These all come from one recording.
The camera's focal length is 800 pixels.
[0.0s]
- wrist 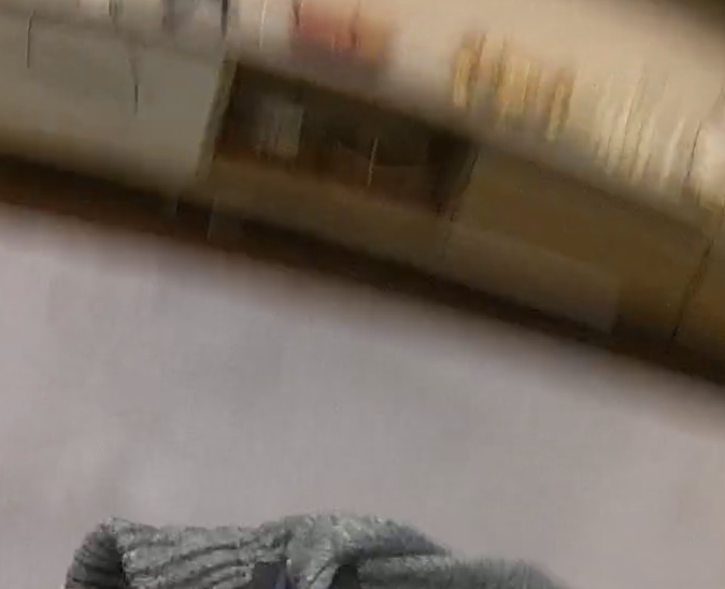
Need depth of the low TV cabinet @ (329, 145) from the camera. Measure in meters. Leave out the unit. 1.67
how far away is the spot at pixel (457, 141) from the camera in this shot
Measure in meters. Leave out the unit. 1.61
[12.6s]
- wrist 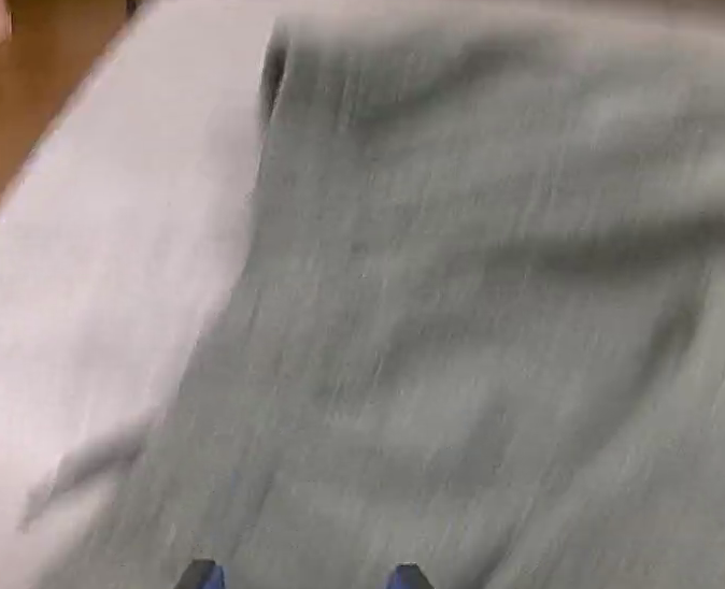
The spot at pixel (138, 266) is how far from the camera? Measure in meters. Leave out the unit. 0.26
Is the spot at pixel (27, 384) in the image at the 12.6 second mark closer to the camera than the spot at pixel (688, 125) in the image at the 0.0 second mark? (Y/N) Y.
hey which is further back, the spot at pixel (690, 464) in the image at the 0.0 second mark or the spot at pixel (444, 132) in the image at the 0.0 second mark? spot at pixel (444, 132) in the image at the 0.0 second mark
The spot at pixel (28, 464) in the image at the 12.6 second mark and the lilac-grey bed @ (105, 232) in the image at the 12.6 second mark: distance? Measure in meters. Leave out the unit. 0.10
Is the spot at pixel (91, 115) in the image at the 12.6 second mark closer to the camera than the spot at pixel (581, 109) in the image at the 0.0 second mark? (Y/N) Y.
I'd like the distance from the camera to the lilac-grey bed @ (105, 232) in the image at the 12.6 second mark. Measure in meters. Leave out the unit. 0.28
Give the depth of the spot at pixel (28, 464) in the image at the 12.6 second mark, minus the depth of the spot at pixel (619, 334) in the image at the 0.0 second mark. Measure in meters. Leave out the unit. -1.55
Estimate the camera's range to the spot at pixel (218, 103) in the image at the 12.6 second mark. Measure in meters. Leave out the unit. 0.34
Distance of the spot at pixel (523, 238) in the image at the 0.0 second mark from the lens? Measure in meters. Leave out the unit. 1.63
